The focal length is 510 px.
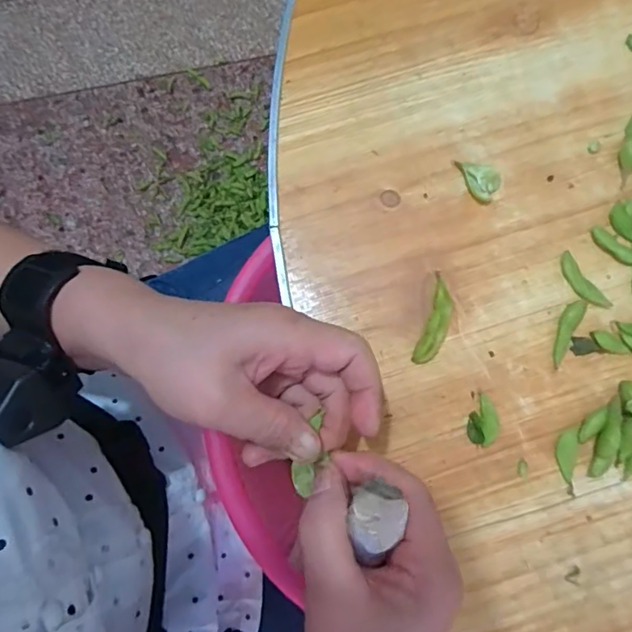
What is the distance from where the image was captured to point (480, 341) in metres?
0.308

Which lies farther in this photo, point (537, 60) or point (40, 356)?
point (537, 60)

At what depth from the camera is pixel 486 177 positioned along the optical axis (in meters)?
0.320

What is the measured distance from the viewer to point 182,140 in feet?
3.836

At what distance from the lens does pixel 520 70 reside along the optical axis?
0.341 metres

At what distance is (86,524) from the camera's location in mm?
314

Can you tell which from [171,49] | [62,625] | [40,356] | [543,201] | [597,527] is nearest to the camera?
[62,625]

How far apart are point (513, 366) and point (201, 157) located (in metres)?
1.022

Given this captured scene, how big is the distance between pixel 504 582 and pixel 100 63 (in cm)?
137.2

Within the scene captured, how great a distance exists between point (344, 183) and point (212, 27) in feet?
3.722

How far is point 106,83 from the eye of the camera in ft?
3.999

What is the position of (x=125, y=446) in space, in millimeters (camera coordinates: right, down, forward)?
(-145, 99, 402)

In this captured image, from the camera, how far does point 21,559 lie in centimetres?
21.0

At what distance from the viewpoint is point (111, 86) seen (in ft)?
3.968

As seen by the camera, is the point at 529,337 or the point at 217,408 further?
the point at 529,337

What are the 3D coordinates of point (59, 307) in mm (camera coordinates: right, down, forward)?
(-125, -4, 252)

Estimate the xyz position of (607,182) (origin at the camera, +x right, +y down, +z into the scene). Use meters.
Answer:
(0.190, -0.087, 0.323)

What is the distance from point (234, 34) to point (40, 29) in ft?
1.604

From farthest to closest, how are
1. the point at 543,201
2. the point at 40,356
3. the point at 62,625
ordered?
the point at 543,201 → the point at 40,356 → the point at 62,625

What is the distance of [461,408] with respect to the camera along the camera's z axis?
0.988ft

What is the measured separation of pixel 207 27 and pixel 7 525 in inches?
51.49

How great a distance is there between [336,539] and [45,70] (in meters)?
1.401

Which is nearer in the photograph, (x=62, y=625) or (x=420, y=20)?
(x=62, y=625)
